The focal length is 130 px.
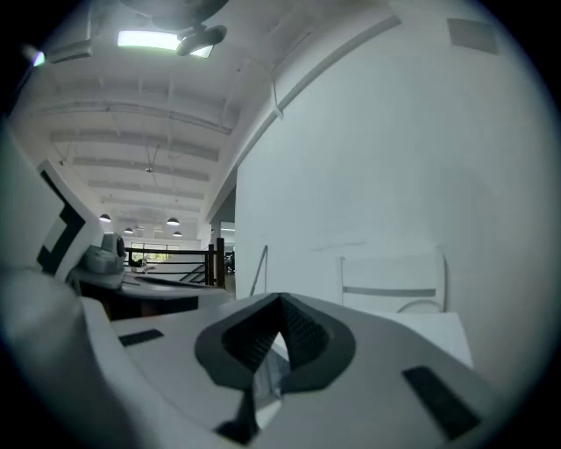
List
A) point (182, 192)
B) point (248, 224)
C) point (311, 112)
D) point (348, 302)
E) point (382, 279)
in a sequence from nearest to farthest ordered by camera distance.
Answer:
1. point (382, 279)
2. point (348, 302)
3. point (311, 112)
4. point (248, 224)
5. point (182, 192)

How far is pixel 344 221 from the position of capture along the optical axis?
50.1cm

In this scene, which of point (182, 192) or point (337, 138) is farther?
point (182, 192)

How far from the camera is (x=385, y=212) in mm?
376

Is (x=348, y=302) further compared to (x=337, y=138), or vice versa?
(x=337, y=138)

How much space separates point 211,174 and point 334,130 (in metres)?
4.62

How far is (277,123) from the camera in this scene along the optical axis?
1019 millimetres

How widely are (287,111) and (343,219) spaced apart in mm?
1027

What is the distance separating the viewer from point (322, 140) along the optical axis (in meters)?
0.61

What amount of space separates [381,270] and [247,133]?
1940 mm

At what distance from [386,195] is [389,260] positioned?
8.35 inches

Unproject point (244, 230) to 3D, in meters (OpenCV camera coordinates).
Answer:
(-0.370, 0.044, 1.315)

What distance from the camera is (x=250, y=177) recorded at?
1.35 meters

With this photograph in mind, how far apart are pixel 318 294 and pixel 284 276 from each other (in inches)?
10.10

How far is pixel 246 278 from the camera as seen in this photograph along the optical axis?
46.96 inches

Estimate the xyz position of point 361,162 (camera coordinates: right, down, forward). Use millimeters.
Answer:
(317, -251, 448)

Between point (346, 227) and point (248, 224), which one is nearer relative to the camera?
point (346, 227)

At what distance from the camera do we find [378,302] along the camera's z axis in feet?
1.12

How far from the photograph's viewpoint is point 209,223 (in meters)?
4.65

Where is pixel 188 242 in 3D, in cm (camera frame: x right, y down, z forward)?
(-509.9, 91.4, 640.6)

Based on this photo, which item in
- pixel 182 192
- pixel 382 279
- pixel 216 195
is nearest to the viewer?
pixel 382 279

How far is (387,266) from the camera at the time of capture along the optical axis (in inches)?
13.35

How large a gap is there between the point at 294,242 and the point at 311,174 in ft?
1.25
